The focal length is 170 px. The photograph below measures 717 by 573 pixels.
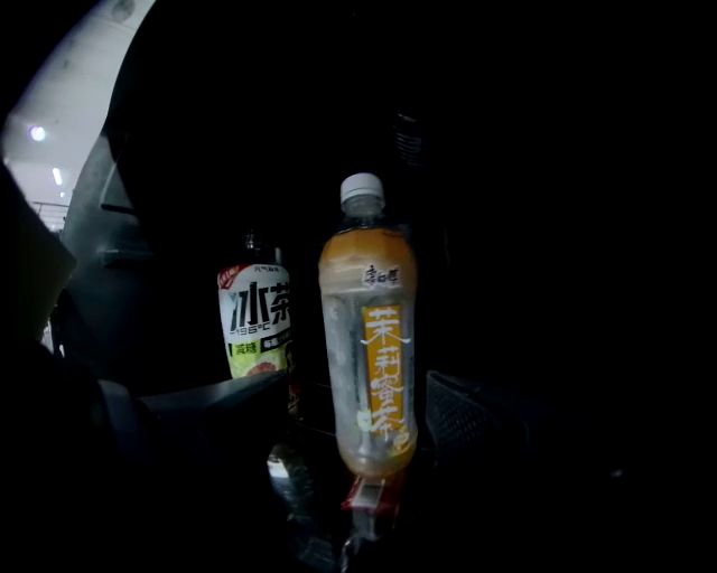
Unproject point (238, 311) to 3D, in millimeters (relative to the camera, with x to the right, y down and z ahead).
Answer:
(-117, 25, 143)

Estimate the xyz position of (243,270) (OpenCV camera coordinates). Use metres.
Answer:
(-0.111, -0.016, 0.144)

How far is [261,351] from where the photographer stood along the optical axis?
0.151m

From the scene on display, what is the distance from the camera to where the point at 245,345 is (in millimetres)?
145

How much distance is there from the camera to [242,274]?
0.144m

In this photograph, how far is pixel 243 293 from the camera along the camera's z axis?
5.69 inches

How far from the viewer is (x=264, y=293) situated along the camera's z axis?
0.156 meters

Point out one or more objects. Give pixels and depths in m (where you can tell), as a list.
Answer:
- white-labelled tea bottle (255, 326): 0.150 m
- orange tea bottle (368, 337)

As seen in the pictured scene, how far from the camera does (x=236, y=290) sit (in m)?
0.142

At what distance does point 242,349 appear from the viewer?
14.4 cm

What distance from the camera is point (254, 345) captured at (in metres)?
0.148
